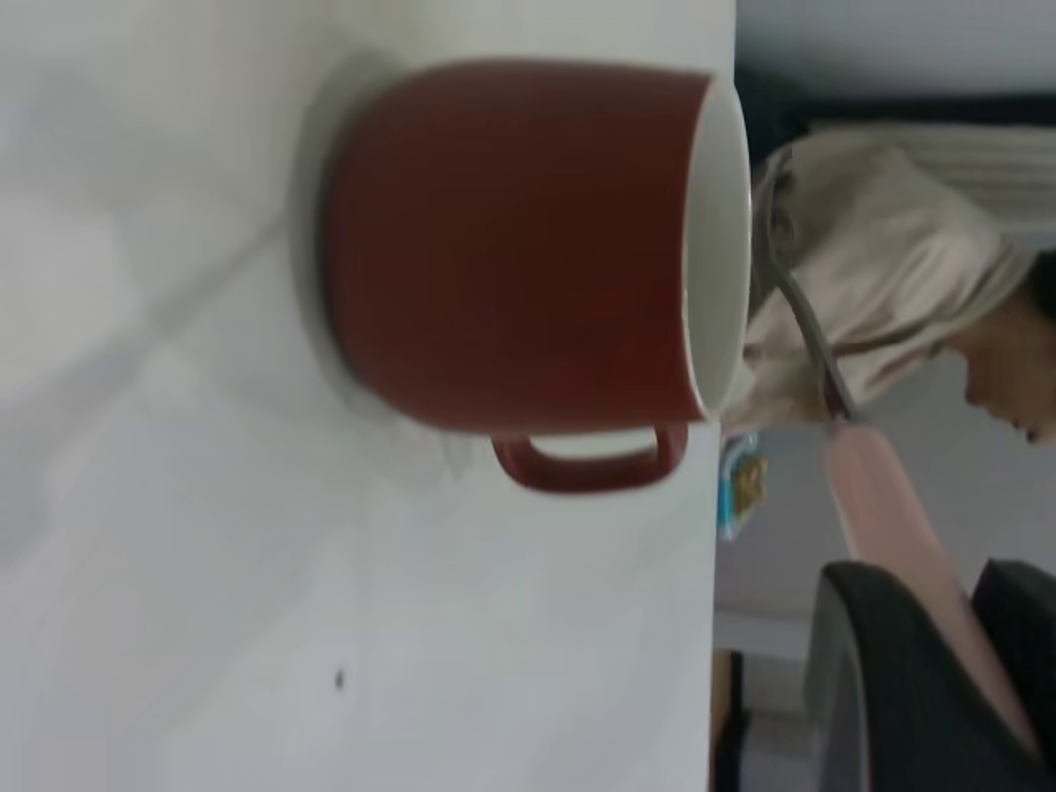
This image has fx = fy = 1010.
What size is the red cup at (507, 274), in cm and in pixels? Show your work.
True size ≈ 10.8 cm
Endpoints: (322, 265), (745, 286)
Size in pixels = √((745 - 322)² + (286 - 265)²) = 424 px
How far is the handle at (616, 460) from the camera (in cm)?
29.7
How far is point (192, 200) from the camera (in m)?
0.194
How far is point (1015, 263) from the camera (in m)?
0.984
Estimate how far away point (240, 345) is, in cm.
20.9
